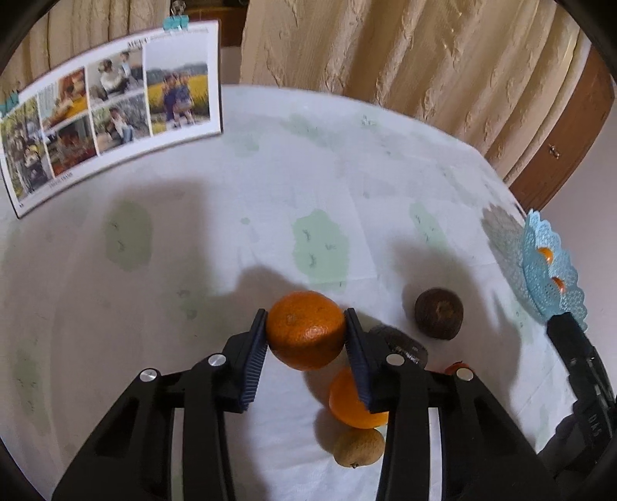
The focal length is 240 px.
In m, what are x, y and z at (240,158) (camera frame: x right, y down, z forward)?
(-0.065, -0.096, 0.217)

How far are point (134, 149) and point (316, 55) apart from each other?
0.431 m

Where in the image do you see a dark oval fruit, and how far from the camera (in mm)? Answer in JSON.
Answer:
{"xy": [401, 343], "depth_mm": 111}

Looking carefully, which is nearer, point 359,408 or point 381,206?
point 359,408

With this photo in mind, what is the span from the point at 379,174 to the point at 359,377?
0.228 m

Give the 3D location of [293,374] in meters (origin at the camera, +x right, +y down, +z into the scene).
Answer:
(-0.008, 0.069, 0.124)

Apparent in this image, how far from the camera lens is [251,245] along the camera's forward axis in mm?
166

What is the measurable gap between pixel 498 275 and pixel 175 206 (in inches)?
13.54

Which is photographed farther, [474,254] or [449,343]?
[474,254]

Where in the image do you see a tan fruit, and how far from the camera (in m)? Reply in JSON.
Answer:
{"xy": [358, 446], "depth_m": 0.089}

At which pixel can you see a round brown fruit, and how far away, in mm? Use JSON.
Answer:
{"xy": [438, 313], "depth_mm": 145}

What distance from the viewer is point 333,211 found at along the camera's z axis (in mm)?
201

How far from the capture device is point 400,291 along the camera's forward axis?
0.171 meters

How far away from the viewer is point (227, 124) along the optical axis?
0.248 meters

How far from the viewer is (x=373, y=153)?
27.4 centimetres

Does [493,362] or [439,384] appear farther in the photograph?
[493,362]

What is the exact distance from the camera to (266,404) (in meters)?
0.111

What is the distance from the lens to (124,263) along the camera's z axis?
0.134 metres

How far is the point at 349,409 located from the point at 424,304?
0.306 feet

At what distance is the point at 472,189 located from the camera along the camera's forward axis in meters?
0.309

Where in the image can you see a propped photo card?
(112,111)
